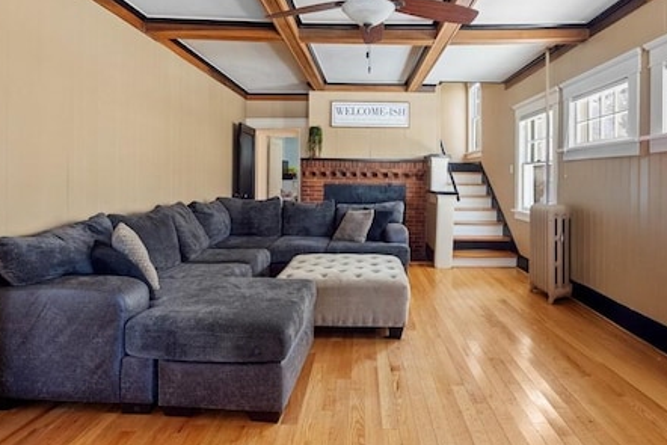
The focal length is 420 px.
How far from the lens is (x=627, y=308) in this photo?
3244mm

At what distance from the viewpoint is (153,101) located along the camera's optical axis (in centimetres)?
412

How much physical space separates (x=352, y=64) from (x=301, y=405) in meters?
4.16

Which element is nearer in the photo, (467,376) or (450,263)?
(467,376)

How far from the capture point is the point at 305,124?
7.19 m

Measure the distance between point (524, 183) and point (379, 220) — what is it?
2119mm

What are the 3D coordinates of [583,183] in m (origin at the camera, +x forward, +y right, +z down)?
(3.88, 2.43, -0.39)

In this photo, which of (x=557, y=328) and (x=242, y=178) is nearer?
(x=557, y=328)

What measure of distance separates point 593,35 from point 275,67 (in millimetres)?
3677

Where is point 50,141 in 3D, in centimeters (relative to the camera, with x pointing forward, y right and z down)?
(280, -180, -53)

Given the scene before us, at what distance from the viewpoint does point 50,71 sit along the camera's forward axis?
9.10 ft

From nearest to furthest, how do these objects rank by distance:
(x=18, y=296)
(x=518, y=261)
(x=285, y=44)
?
1. (x=18, y=296)
2. (x=285, y=44)
3. (x=518, y=261)

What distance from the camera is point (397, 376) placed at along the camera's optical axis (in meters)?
2.56

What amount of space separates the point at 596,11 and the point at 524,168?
91.4 inches

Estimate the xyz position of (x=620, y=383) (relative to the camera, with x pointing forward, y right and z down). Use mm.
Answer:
(2383, 1671, 930)

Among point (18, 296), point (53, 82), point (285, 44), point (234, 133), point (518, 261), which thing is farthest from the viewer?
point (234, 133)

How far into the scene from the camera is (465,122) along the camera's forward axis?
840 cm

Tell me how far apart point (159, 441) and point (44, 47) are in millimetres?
2427

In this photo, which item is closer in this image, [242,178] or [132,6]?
[132,6]

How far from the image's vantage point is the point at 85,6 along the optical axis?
3.06 metres

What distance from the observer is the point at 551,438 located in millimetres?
1912

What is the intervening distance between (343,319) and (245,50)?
11.1 ft

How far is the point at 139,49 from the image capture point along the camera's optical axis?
12.5 ft
